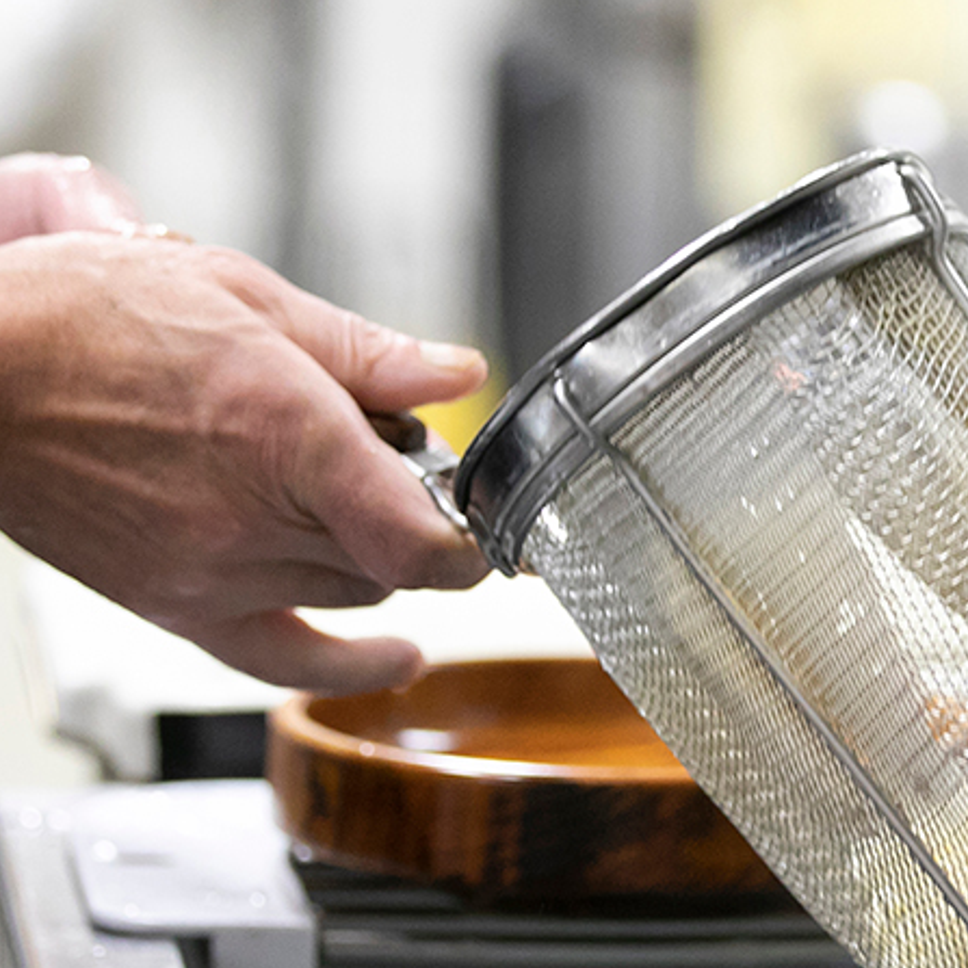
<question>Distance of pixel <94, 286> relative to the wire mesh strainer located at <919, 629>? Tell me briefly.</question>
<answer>Just about 20.2 centimeters.</answer>
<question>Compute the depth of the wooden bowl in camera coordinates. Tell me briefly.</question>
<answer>Roughly 103.7 centimeters from the viewpoint.</answer>
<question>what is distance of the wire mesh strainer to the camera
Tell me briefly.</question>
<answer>Maybe 87.7 centimeters.</answer>
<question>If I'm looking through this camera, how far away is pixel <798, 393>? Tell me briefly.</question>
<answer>Depth: 86.8 centimeters.</answer>
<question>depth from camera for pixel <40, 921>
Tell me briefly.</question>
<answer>103.5 centimeters from the camera.</answer>
